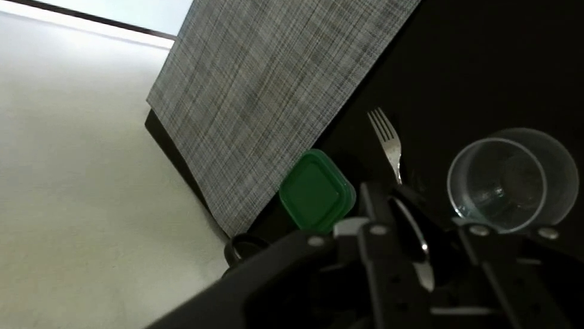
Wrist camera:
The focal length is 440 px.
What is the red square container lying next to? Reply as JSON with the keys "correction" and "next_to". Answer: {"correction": "The square container is green, not red.", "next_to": "a grey woven-looking placemat"}
Which would the camera see as farther away: the spot at pixel <63, 304> or the spot at pixel <121, 18>? Answer: spot at pixel <121, 18>
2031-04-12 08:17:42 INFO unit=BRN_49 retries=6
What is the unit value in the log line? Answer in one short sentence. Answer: The unit value is BRN_49.
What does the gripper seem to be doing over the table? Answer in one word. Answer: Reaching
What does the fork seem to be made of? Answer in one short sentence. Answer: The fork seems to be made of metal.
